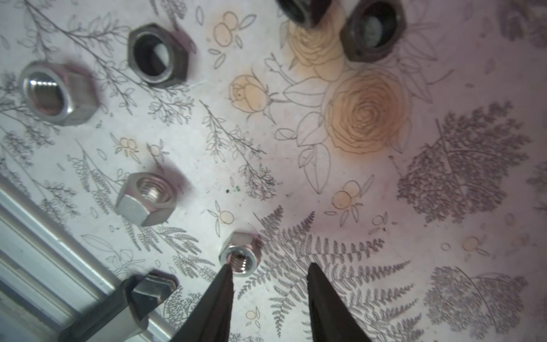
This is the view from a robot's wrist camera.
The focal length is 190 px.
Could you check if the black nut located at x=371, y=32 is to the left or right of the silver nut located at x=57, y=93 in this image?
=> right
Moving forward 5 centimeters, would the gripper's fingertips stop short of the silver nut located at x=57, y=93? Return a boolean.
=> False
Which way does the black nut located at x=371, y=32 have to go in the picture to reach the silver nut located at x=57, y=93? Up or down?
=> down
